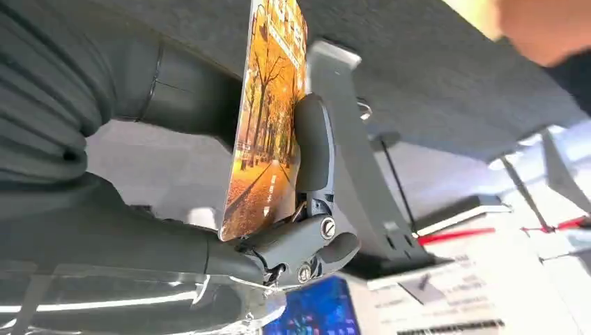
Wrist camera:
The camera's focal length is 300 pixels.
1. Can you tell how far the spot at pixel <340, 141> is from the camera?
approximately 1215 mm
2. Please determine whether the spot at pixel <338, 121> is closer to the camera than the spot at pixel <363, 230>. Reply YES or NO.
NO
3. Identify the one closer to the camera: the spot at pixel <362, 232> or the spot at pixel <242, 45>.
the spot at pixel <362, 232>
4. The spot at pixel <355, 223> is how far from the camera?
approximately 1118 mm
5. How far would I have to move to get from the spot at pixel <363, 230> to the spot at pixel <242, 45> in a straight line?
approximately 914 mm
6. Calculate the distance from the spot at pixel <362, 232> to the spot at pixel <338, 121>.
approximately 467 mm
